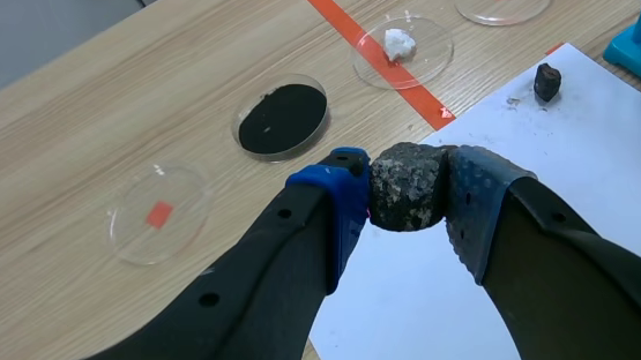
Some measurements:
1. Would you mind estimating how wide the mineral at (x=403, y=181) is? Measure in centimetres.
2.4
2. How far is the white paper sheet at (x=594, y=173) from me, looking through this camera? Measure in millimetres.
312
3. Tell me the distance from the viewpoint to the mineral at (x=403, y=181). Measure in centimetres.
13.5
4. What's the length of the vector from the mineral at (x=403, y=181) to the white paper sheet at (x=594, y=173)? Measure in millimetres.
229
